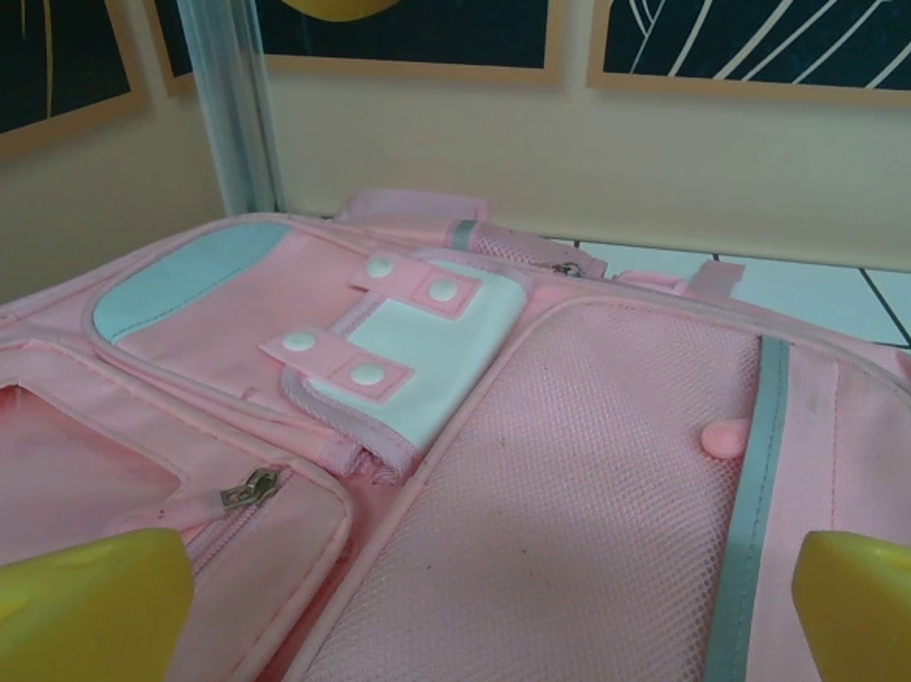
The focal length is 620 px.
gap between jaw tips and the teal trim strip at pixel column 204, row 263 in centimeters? About 23.7 cm from the teal trim strip at pixel column 204, row 263.
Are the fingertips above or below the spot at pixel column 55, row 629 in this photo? The fingertips appear above the spot at pixel column 55, row 629 in the photo.
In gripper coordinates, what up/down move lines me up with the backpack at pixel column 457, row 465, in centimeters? The up/down offset of the backpack at pixel column 457, row 465 from the tool axis, in the gripper's frame, is 4.8 cm down.
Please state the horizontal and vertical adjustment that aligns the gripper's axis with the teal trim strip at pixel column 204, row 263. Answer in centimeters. To line the gripper up with the teal trim strip at pixel column 204, row 263 in its own frame, it should move 13.0 cm to the left and 2.2 cm down.
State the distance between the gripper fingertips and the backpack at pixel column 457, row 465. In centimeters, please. 9.8 cm away.
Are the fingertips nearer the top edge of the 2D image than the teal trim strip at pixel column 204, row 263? No.
